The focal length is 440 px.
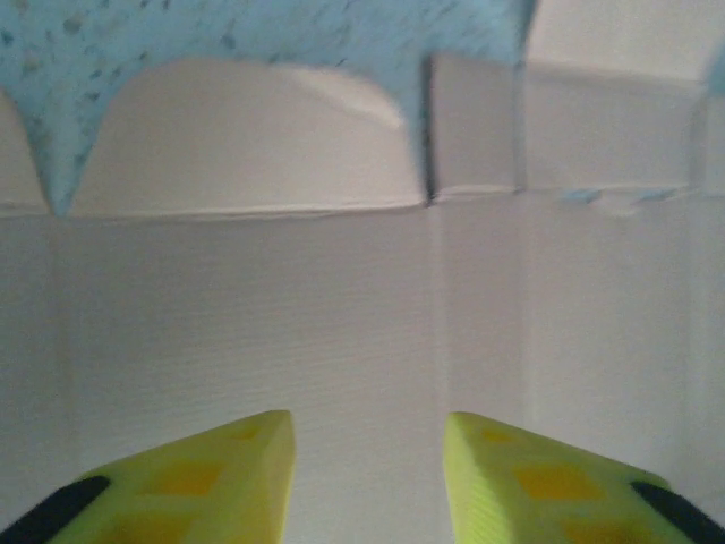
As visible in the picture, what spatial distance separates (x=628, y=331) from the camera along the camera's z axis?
0.613ft

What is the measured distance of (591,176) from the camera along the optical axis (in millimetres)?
173

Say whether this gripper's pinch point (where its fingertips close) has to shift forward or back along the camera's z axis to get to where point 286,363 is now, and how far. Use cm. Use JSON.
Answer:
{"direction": "forward", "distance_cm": 3.6}

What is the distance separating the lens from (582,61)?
0.168 meters

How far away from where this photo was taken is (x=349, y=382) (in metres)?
0.138

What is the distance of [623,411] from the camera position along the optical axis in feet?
0.620

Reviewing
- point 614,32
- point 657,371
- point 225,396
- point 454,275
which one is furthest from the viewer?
point 657,371

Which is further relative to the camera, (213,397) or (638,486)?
(213,397)

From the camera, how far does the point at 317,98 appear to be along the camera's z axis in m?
0.128

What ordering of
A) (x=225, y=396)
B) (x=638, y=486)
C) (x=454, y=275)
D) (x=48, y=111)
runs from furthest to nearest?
(x=454, y=275)
(x=225, y=396)
(x=48, y=111)
(x=638, y=486)

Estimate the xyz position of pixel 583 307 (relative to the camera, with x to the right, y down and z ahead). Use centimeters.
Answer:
(8.9, 1.5, 17.6)

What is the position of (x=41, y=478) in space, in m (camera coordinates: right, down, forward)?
(-0.079, 0.051, 0.107)

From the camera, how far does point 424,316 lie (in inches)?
5.78

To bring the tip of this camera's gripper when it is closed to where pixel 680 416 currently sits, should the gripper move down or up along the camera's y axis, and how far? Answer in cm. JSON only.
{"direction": "down", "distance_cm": 3.4}

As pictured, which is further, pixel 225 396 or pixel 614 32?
pixel 614 32

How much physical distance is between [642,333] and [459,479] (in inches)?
5.99

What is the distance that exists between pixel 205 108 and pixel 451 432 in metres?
0.100

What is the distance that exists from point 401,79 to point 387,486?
132 mm

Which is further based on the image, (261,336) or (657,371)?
(657,371)

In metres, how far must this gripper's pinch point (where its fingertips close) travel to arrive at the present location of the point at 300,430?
0.046

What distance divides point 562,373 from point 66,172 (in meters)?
0.177

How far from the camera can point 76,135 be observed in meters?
0.105

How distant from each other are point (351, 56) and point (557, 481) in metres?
0.121

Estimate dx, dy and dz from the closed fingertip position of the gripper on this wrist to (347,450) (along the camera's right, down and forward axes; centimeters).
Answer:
(-0.6, 2.2, 4.6)

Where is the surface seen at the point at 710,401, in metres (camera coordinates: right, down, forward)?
(0.171, 0.064, 0.214)

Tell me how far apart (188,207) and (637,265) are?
17.8cm

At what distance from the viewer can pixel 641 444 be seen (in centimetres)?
19.5
